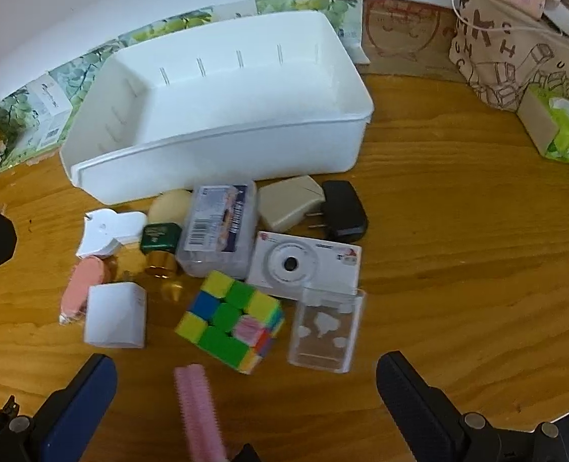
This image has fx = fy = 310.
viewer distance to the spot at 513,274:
25.2 cm.
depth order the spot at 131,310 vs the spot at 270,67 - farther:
The spot at 270,67.
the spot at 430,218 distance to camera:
28.5 cm.
